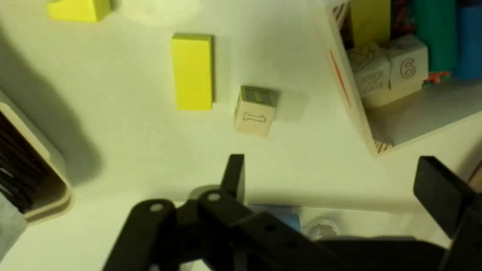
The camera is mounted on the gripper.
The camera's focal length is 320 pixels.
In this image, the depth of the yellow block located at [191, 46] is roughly 24.1 centimetres.
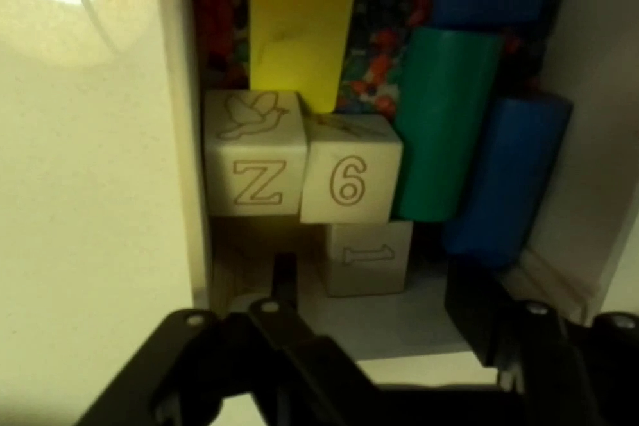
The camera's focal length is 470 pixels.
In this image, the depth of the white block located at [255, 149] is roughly 13.1 centimetres.
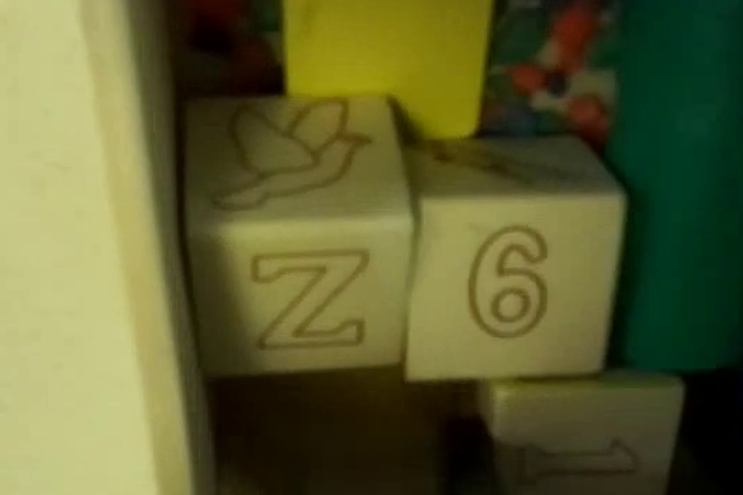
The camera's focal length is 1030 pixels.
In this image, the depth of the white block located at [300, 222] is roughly 12.8 centimetres.
